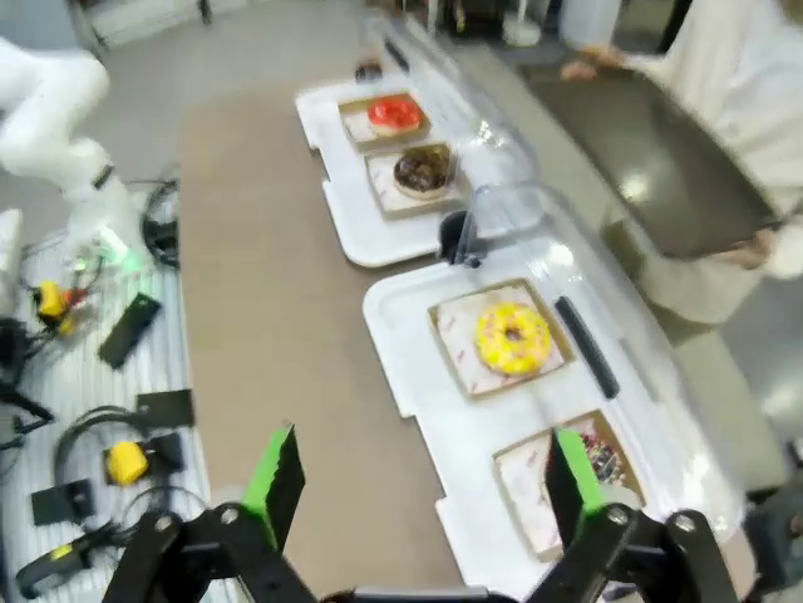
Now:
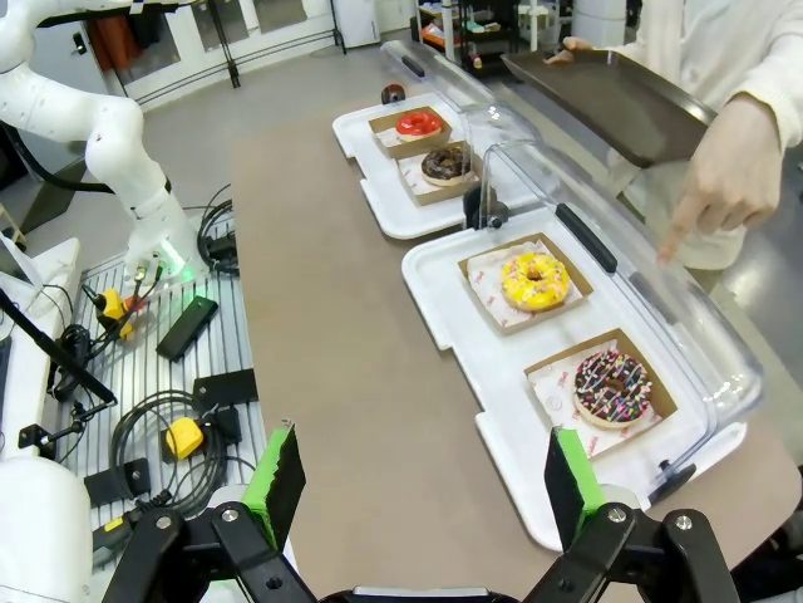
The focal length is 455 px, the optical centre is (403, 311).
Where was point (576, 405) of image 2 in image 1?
[543, 489]
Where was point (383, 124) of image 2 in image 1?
[354, 109]
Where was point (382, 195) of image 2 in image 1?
[346, 205]
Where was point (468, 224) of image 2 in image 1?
[442, 255]
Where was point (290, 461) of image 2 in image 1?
on the gripper
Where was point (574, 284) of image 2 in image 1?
[555, 345]
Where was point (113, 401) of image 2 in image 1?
[53, 419]
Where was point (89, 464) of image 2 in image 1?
[33, 479]
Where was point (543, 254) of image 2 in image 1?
[525, 306]
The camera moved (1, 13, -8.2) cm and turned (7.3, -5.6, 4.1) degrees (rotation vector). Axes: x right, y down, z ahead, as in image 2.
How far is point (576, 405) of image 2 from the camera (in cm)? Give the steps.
Same point in image 1: (543, 489)
Lens distortion: too large to triangulate
Depth ≈ 48.8 cm
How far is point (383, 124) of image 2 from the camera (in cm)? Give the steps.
Same point in image 1: (354, 109)
Lens distortion: too large to triangulate
Depth ≈ 92.2 cm
